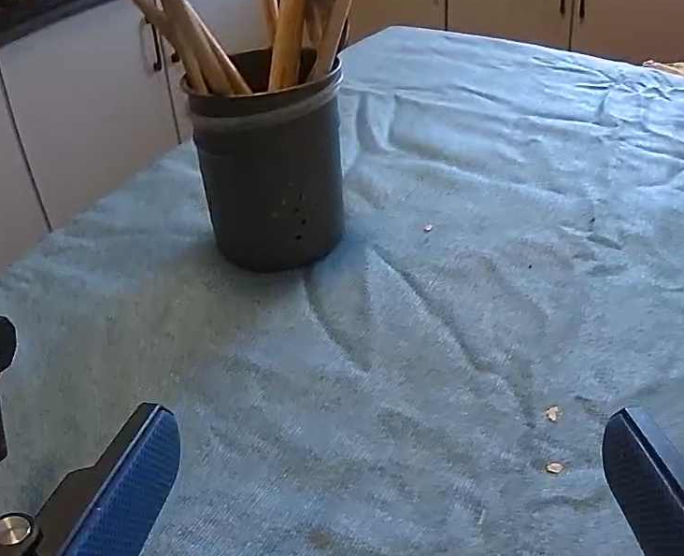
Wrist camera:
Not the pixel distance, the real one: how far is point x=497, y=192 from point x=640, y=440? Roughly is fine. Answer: 28 cm
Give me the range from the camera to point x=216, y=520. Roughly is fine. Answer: 19 cm
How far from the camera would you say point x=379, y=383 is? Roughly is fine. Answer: 24 cm
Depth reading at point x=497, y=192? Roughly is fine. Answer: 36 cm
